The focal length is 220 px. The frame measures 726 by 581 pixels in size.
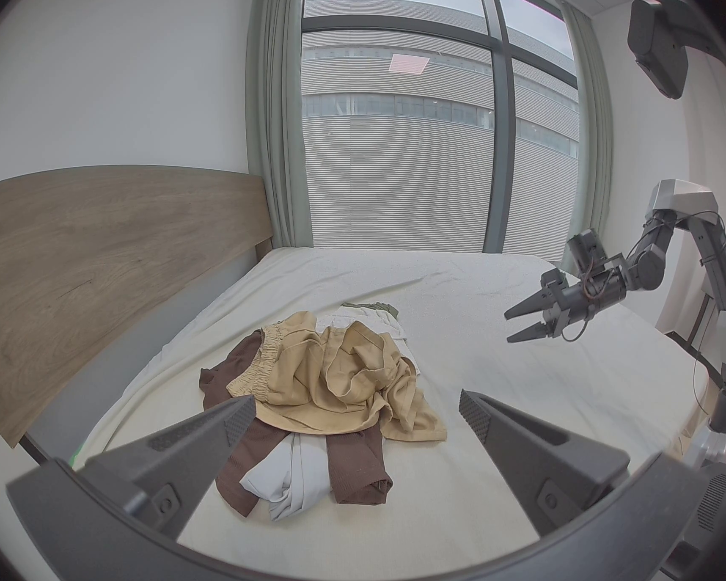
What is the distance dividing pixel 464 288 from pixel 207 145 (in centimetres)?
127.5

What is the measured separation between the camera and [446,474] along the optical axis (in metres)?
0.255

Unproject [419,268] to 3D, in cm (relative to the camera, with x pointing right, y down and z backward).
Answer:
(28.7, -11.3, -108.3)

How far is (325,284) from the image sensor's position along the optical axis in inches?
33.30

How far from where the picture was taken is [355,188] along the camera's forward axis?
138.8 centimetres

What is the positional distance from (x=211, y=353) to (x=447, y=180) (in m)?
1.641

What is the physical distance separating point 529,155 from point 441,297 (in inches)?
57.25

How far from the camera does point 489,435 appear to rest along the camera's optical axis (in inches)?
2.78

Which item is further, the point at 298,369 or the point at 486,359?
the point at 486,359

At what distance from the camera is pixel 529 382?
0.408m

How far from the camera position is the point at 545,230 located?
56.96 inches

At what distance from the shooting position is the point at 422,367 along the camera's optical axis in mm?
472

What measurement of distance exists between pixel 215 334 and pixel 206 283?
303 millimetres

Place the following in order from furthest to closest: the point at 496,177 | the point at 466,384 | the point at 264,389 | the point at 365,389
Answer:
the point at 496,177 → the point at 466,384 → the point at 365,389 → the point at 264,389

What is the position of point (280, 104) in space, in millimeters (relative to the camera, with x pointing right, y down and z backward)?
(-465, -1072, -966)

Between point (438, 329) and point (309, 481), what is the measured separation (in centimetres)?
49.6

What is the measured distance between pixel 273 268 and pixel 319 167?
31.42 inches

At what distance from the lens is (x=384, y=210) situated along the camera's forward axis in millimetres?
1458

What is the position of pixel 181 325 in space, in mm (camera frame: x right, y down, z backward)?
(-562, 112, -548)

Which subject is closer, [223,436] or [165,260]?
[223,436]

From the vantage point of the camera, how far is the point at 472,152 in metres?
1.314

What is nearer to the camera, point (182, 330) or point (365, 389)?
point (365, 389)

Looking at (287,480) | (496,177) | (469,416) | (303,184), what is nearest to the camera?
(469,416)
